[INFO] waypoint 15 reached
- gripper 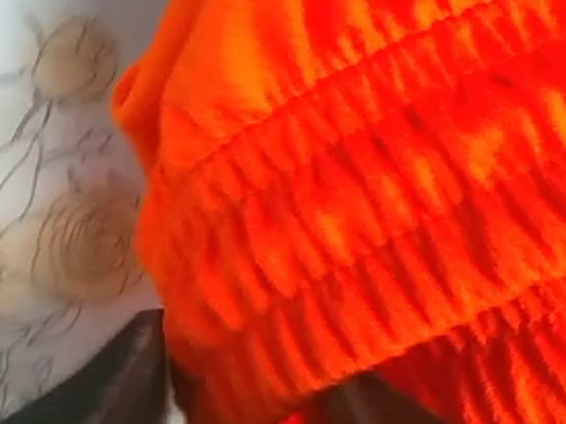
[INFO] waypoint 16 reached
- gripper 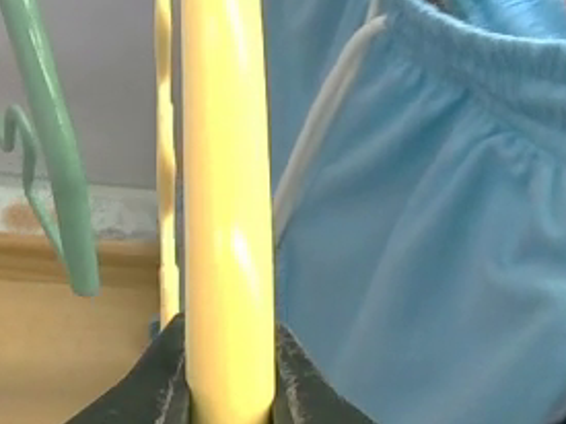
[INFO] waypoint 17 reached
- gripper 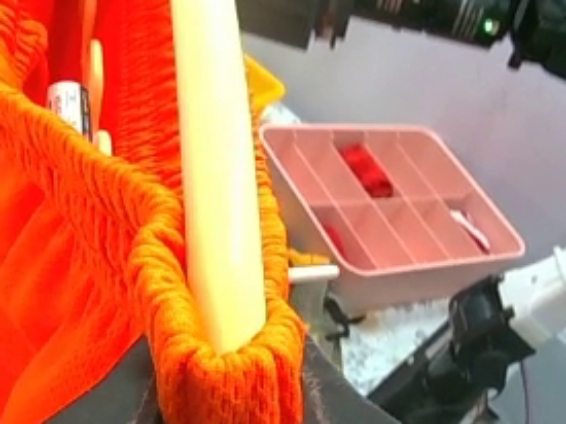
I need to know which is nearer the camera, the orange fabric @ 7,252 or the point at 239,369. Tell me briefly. The point at 239,369, by the look of it.
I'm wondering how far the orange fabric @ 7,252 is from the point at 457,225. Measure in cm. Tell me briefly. Estimated: 87.4 centimetres.
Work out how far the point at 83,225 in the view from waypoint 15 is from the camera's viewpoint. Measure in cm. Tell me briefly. Depth: 17.4 centimetres.
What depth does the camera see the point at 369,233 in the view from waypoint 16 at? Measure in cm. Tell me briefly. I'd estimate 42.4 centimetres.
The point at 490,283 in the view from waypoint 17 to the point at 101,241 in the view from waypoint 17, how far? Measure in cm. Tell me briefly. Somewhere around 70.4 centimetres.
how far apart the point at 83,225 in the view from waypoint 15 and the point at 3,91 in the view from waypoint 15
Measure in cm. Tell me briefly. It comes to 3.3 centimetres.
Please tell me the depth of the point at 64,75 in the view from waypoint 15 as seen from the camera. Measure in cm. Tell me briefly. Somewhere near 16.6 centimetres.
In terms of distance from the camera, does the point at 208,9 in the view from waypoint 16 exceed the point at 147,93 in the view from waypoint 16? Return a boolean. false
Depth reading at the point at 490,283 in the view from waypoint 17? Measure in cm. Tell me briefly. Close to 81.2 centimetres.
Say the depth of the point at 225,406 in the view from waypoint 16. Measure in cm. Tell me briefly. 10.1 centimetres, roughly.
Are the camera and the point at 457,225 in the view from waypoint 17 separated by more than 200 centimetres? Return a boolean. false
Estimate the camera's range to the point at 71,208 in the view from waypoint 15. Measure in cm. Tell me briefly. Its depth is about 17.2 centimetres.
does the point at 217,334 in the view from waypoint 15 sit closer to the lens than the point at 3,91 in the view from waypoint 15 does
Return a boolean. true
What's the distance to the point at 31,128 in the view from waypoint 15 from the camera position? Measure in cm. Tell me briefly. Roughly 16.4 centimetres from the viewpoint.
